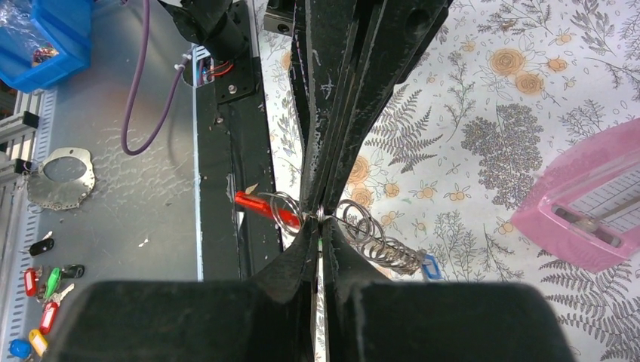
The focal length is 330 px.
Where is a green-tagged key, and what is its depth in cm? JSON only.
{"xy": [54, 278], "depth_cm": 53.0}
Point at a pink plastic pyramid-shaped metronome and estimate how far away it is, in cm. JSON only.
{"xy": [576, 216], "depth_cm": 28.7}
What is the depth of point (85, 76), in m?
0.665
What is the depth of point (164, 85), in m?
0.588
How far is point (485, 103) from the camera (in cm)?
40.8
